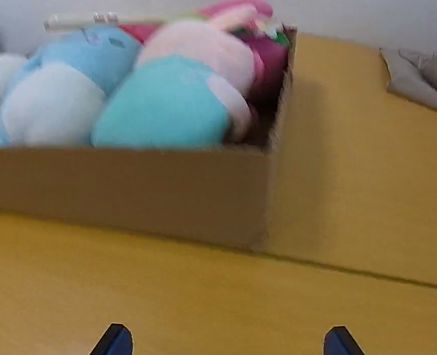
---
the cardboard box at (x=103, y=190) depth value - 8.3 inches
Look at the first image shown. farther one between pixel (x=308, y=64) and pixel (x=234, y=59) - Pixel (x=308, y=64)
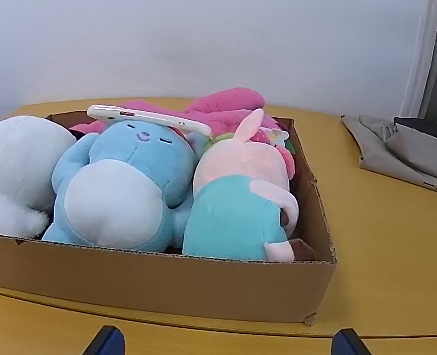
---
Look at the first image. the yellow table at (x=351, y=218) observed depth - 9.3 inches
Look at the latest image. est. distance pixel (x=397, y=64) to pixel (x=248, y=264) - 37.0 inches
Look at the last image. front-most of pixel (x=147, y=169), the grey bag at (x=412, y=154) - Pixel (x=147, y=169)
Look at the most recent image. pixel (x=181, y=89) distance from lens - 37.8 inches
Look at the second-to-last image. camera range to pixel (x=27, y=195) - 9.4 inches
